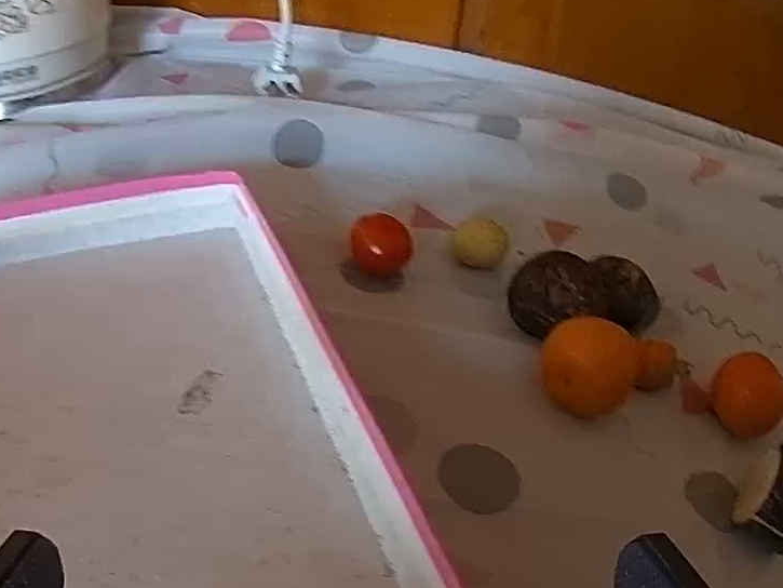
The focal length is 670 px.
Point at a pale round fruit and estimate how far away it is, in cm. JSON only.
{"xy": [481, 242], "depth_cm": 31.7}
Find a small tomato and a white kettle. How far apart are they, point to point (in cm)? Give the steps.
Small tomato: at (381, 242), depth ≈ 29.6 cm
White kettle: at (14, 21), depth ≈ 37.4 cm
Difference in the image plane ≈ 29.4 cm
Depth difference = 37.4 − 29.6 = 7.8 cm
Distance = √(difference in the image plane² + depth difference²) = √(29.4² + 7.8²) = 30.4 cm
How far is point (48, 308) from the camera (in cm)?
26.5
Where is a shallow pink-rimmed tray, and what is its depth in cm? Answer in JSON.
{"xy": [412, 522], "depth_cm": 17.6}
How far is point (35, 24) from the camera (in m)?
0.383
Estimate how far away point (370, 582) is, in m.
0.189
